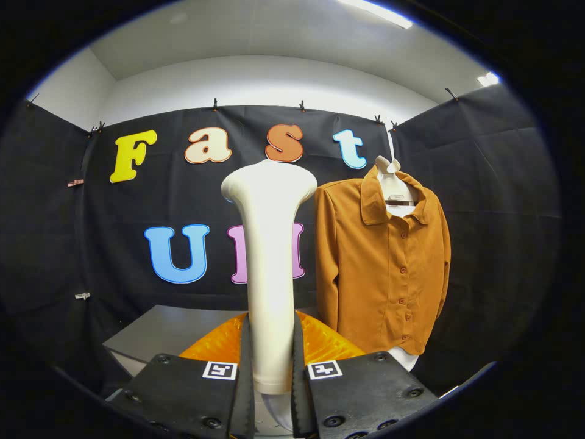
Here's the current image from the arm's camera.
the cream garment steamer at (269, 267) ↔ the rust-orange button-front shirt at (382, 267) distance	0.395 meters
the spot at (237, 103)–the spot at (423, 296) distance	1.321 meters
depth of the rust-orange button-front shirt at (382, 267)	0.432 meters
